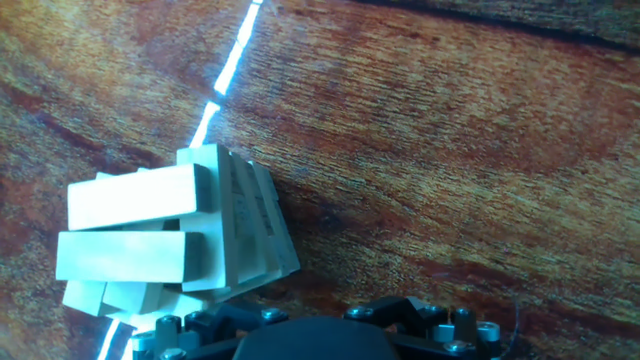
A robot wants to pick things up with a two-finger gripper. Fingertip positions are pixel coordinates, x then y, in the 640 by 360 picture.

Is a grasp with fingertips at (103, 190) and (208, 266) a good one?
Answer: No

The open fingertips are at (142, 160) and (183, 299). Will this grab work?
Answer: Yes

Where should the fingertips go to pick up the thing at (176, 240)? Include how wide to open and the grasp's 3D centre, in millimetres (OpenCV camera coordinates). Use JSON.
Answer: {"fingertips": [[140, 163], [197, 304]], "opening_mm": 90, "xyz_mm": [-88, 31, 256]}

